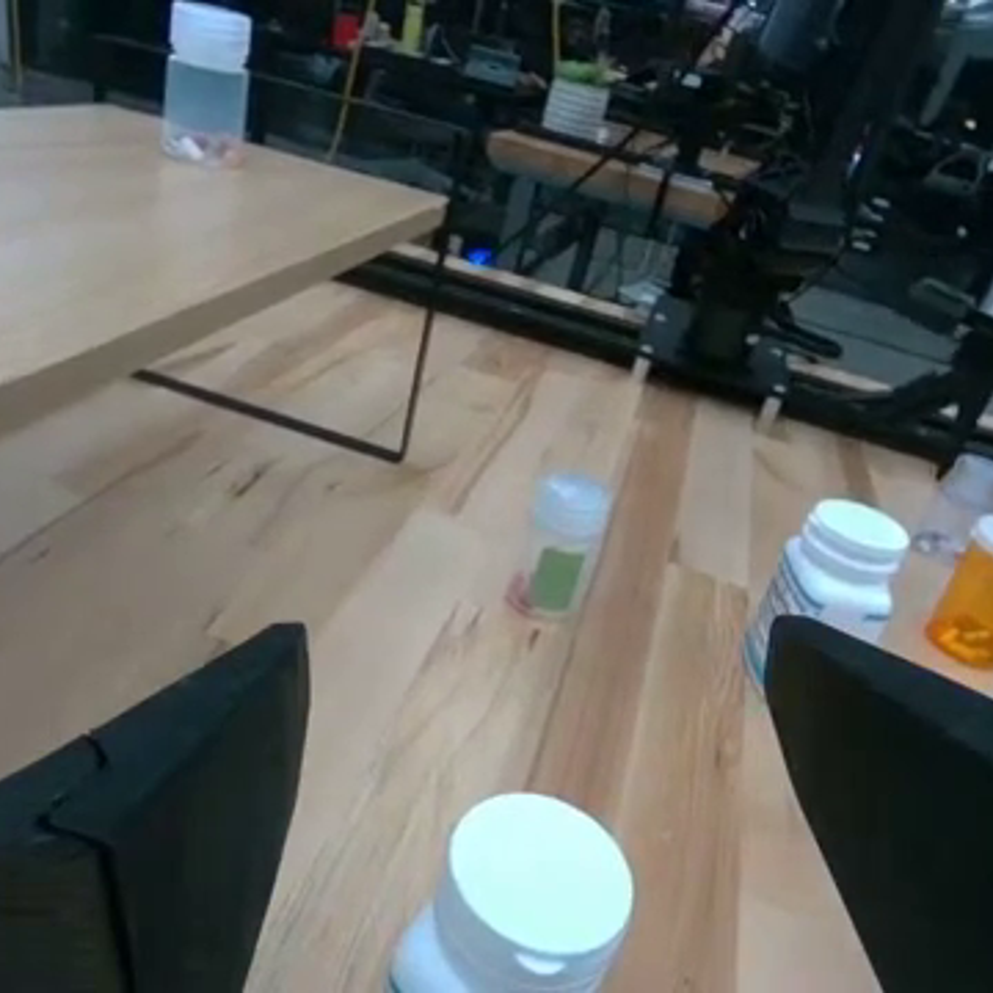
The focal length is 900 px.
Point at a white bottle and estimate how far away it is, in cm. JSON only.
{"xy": [211, 95], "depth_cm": 37.9}
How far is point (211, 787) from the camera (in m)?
0.07
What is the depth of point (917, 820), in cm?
7.6
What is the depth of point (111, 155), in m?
0.37
